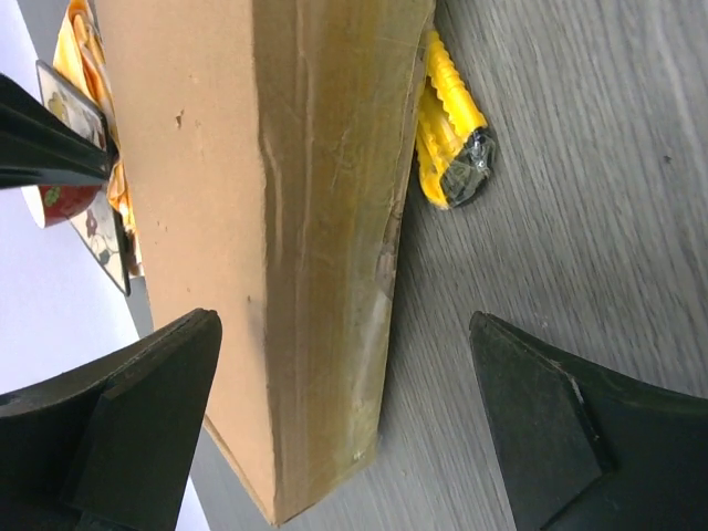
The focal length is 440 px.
[request] Does the straight-line distance between the gripper's fingertips and the cardboard seen at (267, 111) exceed 5cm?
[reply] Yes.
[request] Gripper fingertips to the yellow cutter seen at (454, 135), straight line: at most 5.2cm?
[reply] No.
